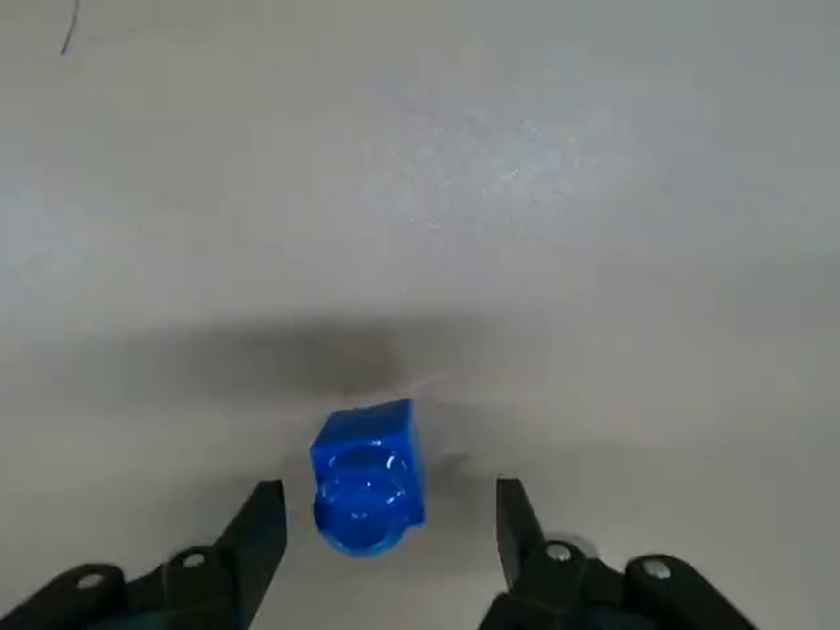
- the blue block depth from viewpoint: 15 cm.
